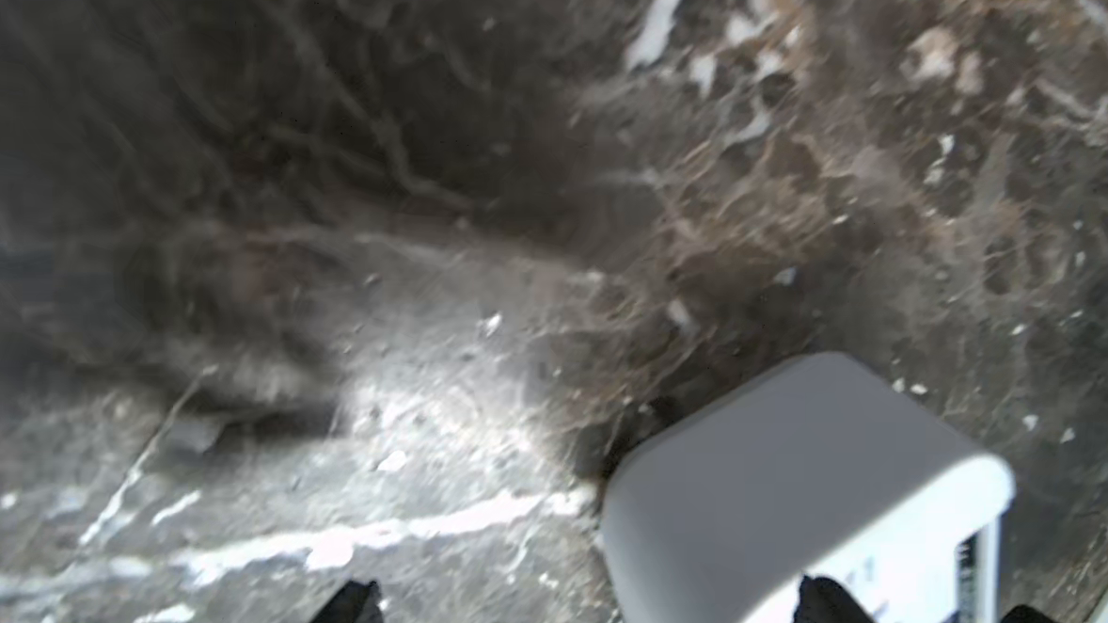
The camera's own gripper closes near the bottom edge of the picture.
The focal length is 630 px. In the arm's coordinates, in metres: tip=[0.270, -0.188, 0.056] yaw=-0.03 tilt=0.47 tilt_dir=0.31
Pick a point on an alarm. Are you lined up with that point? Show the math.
Alarm: pixel (767, 513)
Spot straight below the gripper: (492, 451)
Error right in the image ≈ 0.042 m
Error up in the image ≈ -0.004 m
Image right, in the arm's axes = (cos(yaw), sin(yaw)) = (cos(-0.03), sin(-0.03)) = (1.000, -0.030)
Image up, in the arm's axes = (-sin(yaw), cos(yaw)) = (0.030, 1.000)
Move = error right × image right + error up × image up = 0.042 × (1.000, -0.030) + (-0.004) × (0.030, 1.000) = (0.042, -0.005) m
New position = tip + move = (0.270, -0.188) + (0.042, -0.005) = (0.312, -0.193) m
Length of the move = √(0.042² + (-0.005)²) = 0.042 m
Lined up (within 0.02 m)? 0.042 ≥ 0.02, so no
